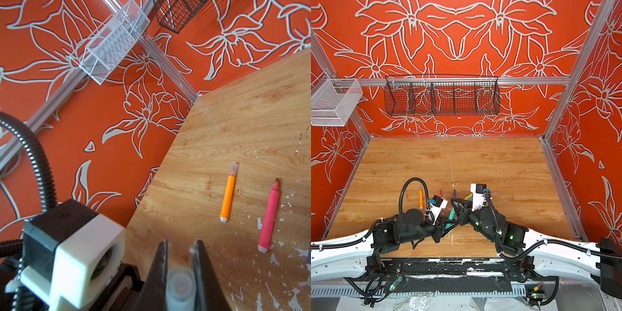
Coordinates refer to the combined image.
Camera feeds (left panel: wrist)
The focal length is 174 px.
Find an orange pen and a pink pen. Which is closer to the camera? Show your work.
Orange pen: pixel (227, 198), depth ≈ 37.3 cm
Pink pen: pixel (269, 218), depth ≈ 28.9 cm
Compare the depths: 28.9 < 37.3
Closer: pink pen
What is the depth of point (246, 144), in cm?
44.3
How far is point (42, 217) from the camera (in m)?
0.098
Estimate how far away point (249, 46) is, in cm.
59.2
